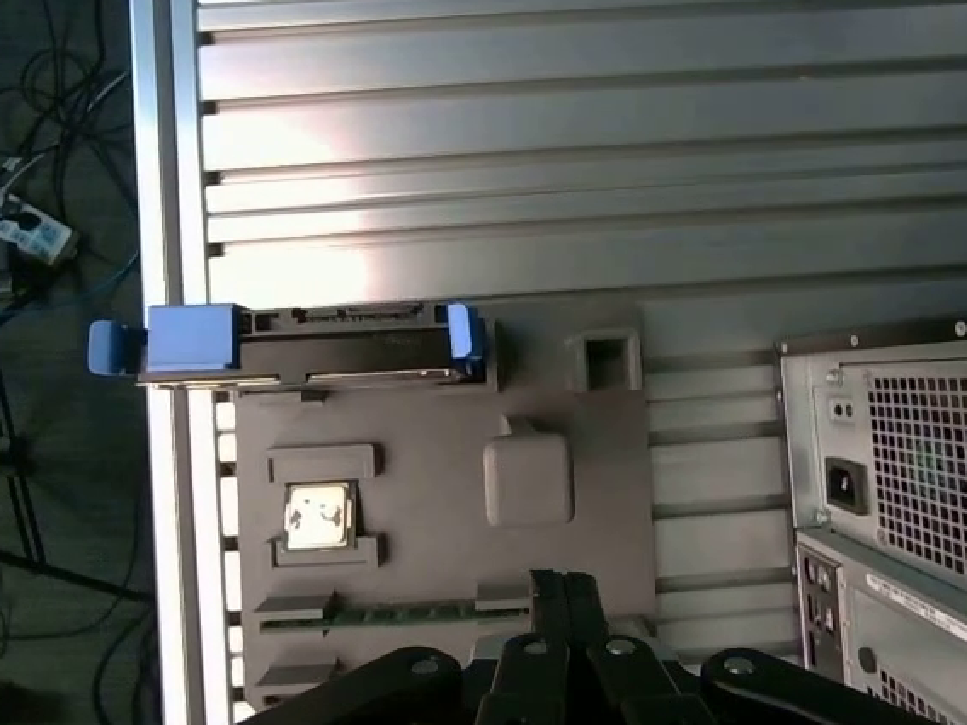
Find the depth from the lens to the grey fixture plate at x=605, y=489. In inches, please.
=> Its depth is about 14.2 in.
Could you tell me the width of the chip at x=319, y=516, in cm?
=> It measures about 3.6 cm.
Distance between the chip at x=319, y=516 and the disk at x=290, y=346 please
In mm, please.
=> Looks like 163 mm.
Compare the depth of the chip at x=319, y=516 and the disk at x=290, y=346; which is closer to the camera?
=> The disk, it seems.
